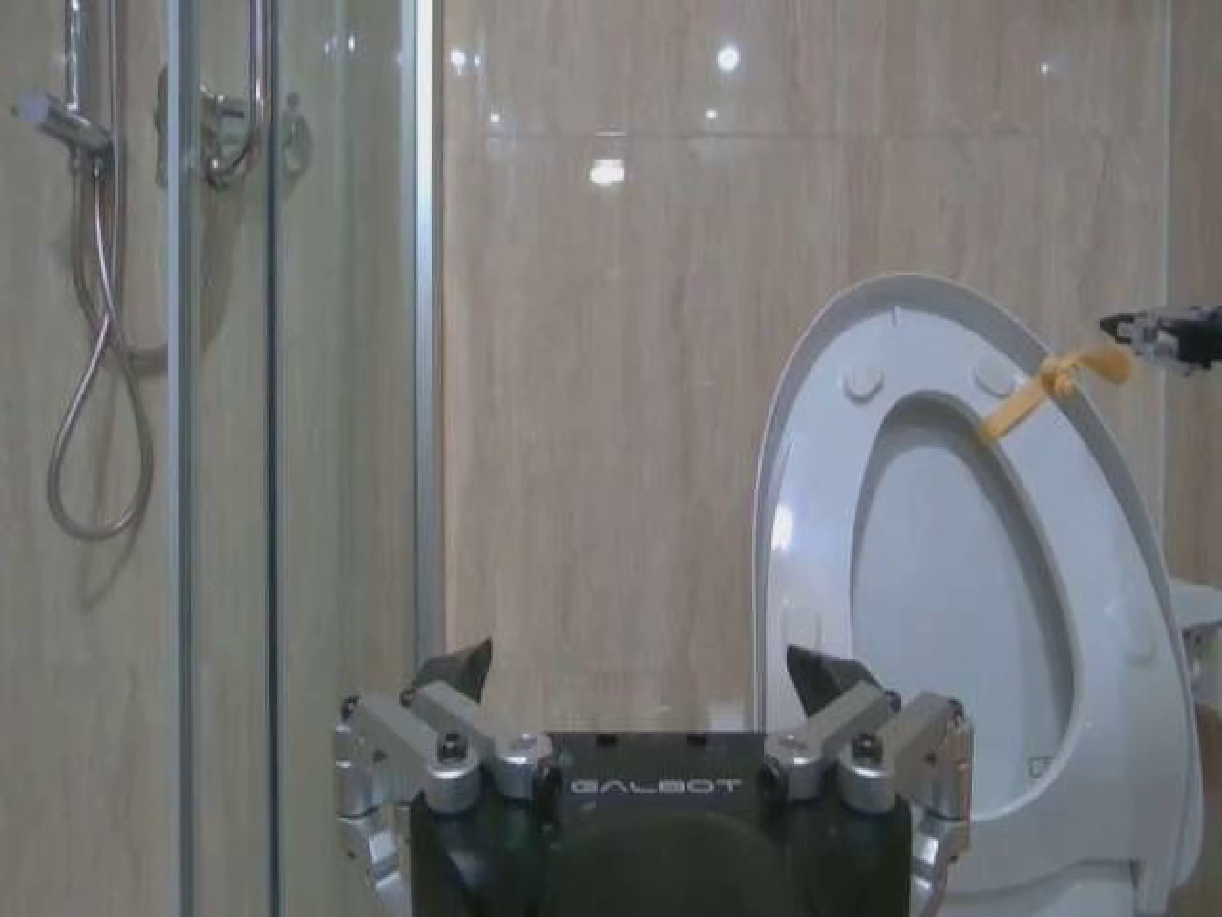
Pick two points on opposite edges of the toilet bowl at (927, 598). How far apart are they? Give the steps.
Actual span ≈ 37.3 cm
Endpoints: (755, 608), (1167, 586)
Span in pixels = √((1167 - 755)² + (608 - 586)²) = 413 px
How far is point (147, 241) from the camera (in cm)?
88.6
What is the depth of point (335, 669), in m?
0.66
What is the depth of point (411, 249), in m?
0.87
